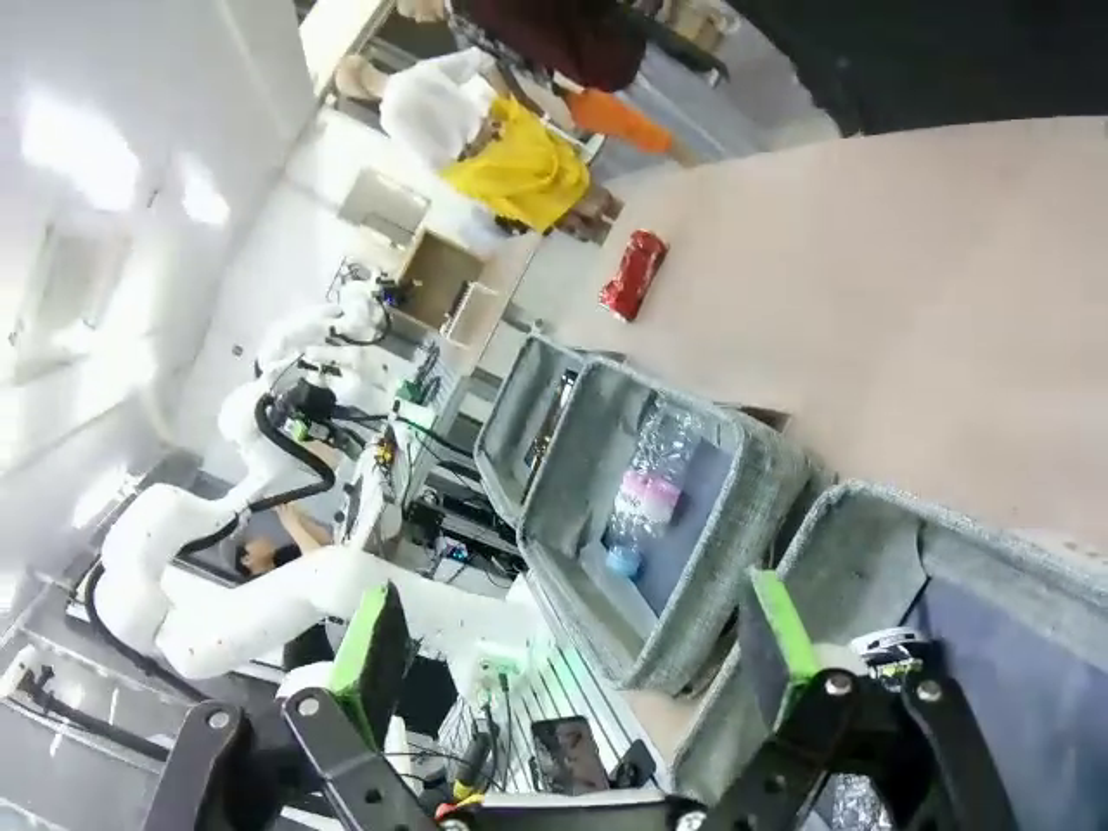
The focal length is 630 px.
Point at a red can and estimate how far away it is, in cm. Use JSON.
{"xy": [632, 276], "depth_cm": 84.2}
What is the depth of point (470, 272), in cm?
272.6
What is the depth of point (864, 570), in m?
0.350
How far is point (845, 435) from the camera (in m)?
0.439
